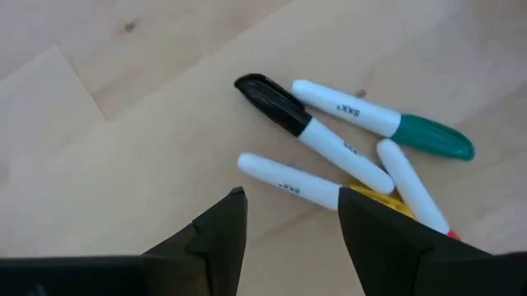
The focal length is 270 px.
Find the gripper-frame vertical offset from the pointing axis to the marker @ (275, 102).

1.3 in up

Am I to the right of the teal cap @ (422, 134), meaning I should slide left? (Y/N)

N

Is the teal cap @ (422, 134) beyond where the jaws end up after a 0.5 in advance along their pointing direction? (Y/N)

Y

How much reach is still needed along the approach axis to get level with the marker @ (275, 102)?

Roughly 1.2 in

